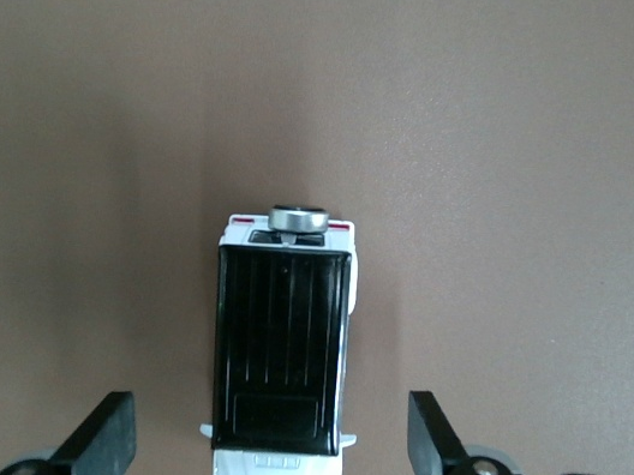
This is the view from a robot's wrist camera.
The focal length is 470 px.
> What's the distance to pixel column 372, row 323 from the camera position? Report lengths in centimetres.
19.8 cm
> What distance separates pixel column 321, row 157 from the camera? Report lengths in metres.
0.188 m
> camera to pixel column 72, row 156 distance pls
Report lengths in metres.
0.187 m
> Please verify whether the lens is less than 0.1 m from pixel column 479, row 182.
No
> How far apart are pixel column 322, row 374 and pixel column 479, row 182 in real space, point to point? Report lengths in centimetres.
10.0 cm
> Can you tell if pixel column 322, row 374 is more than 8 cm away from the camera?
Yes
